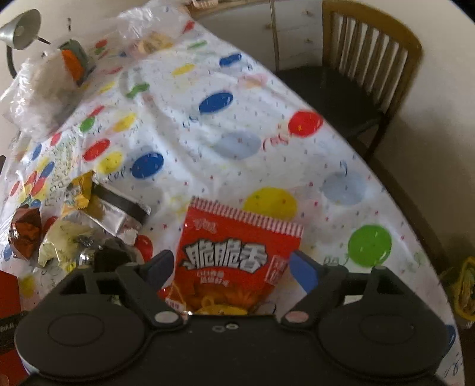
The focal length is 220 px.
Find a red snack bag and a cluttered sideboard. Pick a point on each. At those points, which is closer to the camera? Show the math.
Red snack bag: at (233, 254), depth ≈ 13.9 cm
Cluttered sideboard: at (281, 34), depth ≈ 64.4 cm
Compare the depths: 13.9 < 64.4
Closer to the camera: red snack bag
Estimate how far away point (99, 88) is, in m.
0.409
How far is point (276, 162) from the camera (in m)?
0.225
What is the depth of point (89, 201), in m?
0.227
